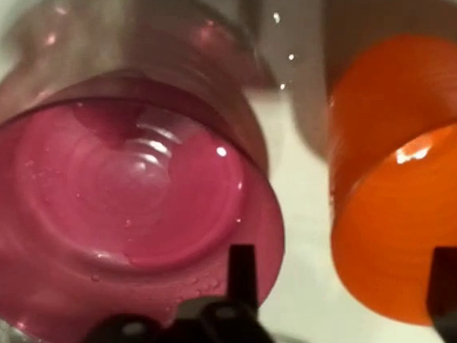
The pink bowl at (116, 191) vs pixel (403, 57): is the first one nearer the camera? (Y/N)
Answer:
N.
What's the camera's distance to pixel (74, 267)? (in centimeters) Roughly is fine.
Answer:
27 cm, roughly.
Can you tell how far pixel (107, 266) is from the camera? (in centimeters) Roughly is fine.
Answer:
The camera is 27 cm from pixel (107, 266).
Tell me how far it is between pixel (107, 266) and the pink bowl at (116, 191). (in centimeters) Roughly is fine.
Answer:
Around 4 cm, point to point.
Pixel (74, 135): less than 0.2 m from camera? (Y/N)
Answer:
N.
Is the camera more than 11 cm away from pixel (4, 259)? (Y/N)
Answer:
Y.
